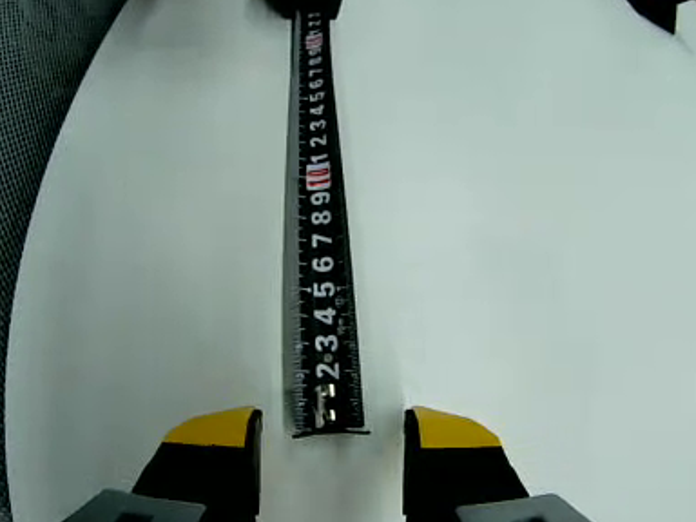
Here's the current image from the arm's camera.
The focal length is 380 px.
the surface at <247, 443> further from lens than the surface at <298, 236>
Answer:
No.
Judging from the image, how far is the surface at <193, 354> from the surface at <298, 236>?
Answer:
6.3 cm.
What's the distance to the surface at <653, 200> from the camera position?
Answer:
18.5 cm.
How far is the surface at <247, 443> located from the surface at <653, 200>?
Answer:
25.2 cm.
